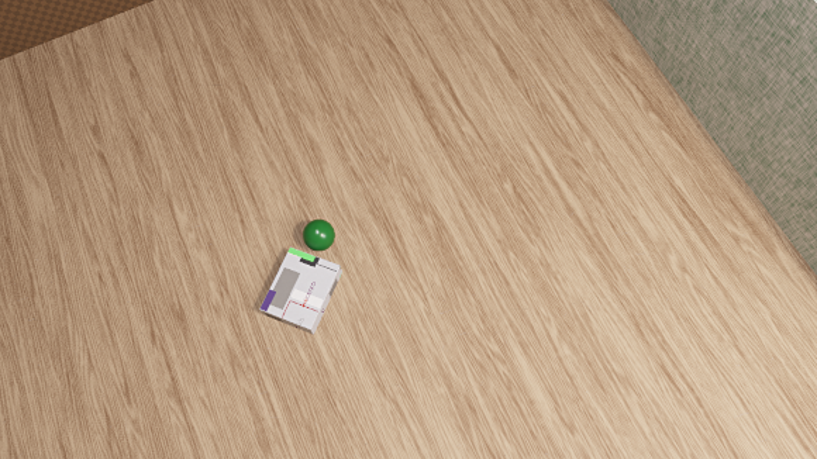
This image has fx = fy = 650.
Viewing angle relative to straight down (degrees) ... 25°
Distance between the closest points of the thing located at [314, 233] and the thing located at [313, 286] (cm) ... 0.8 centimetres
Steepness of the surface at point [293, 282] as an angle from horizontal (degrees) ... 0°
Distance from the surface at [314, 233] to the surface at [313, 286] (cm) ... 6.9 centimetres
